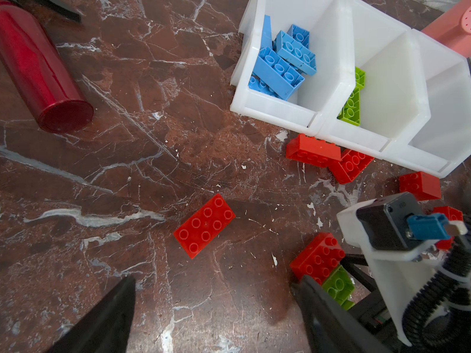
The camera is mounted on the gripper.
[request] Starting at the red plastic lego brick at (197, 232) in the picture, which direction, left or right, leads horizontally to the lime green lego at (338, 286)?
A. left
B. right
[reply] B
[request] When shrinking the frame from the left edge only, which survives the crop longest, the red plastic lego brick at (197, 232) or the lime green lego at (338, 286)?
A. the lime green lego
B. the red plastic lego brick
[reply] A
